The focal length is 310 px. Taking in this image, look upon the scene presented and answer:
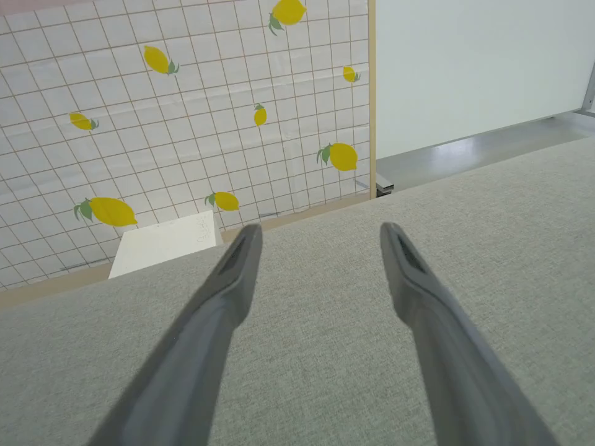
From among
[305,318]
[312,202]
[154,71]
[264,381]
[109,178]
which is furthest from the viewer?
[312,202]

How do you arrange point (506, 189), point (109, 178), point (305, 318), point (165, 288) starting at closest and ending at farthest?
point (305, 318) < point (165, 288) < point (506, 189) < point (109, 178)

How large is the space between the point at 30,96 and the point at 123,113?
156mm

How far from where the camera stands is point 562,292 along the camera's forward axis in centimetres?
19.3

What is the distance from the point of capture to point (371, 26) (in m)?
0.661

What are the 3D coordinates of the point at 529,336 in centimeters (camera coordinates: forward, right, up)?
(17.1, 13.6, -6.7)

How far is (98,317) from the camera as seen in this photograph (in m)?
0.242

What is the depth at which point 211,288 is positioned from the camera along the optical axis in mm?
83

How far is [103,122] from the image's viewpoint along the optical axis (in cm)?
61.1

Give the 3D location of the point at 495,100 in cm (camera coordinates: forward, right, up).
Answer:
(108.4, 74.5, 46.4)

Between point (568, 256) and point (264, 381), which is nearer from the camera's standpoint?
point (264, 381)

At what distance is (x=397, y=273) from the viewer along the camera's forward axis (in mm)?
88

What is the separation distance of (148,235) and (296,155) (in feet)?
1.339

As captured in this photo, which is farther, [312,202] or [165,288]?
[312,202]

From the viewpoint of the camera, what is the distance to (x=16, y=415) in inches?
7.06

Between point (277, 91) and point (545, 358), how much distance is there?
664mm

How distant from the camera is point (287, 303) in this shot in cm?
22.2

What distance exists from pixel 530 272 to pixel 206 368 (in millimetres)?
236

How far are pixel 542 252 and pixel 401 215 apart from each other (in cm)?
11.8

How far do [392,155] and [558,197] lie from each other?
832 mm

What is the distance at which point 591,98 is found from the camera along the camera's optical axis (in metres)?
1.235

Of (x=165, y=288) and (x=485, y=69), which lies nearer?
(x=165, y=288)

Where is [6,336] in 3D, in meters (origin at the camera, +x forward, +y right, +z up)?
(0.241, -0.231, -0.090)
